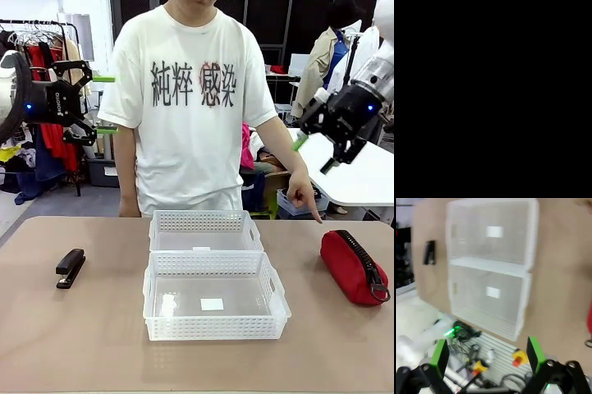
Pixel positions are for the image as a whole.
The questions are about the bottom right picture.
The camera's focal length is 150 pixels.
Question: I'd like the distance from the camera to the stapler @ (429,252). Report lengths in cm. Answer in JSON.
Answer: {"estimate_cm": 61.0}

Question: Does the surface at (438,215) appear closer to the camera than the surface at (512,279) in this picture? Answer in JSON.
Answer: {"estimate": false}

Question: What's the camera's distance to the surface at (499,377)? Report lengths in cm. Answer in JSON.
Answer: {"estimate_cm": 89.5}

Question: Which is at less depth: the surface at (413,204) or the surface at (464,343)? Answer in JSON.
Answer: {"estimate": "surface at (464,343)"}

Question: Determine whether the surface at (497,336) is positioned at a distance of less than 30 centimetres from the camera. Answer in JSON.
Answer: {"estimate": false}

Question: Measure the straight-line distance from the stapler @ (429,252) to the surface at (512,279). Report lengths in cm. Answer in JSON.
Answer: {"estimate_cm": 40.5}

